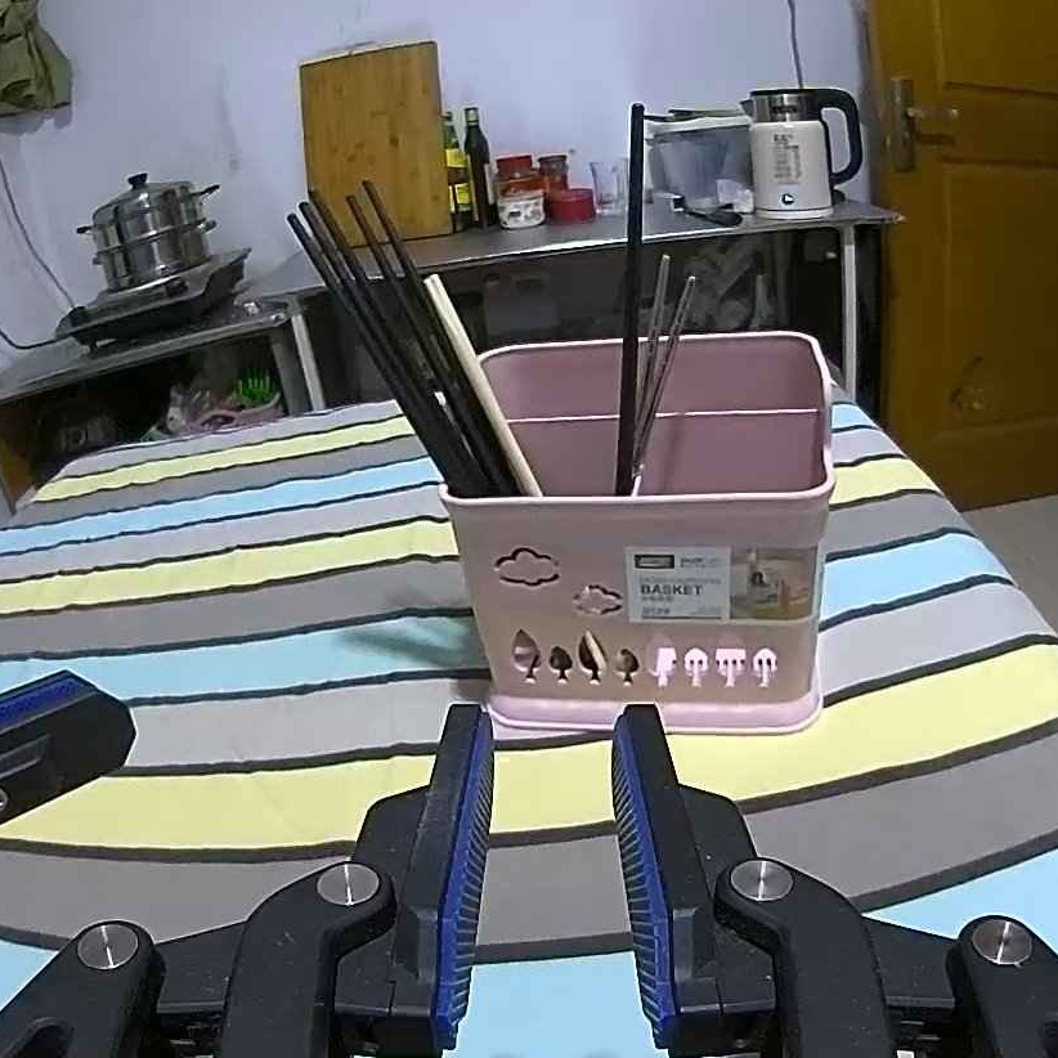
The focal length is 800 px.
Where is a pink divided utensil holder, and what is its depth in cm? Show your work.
Position in the image: (676, 593)
Endpoints: (454, 532), (824, 532)
Size in pixels = 824 - 454 = 370 px
Actual size ≈ 13.7 cm
Depth = focal length · actual size / size in pixels = 800 · 13.7 / 370 = 29.6 cm
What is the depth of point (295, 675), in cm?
38.9
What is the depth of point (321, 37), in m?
1.445
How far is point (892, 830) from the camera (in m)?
0.256
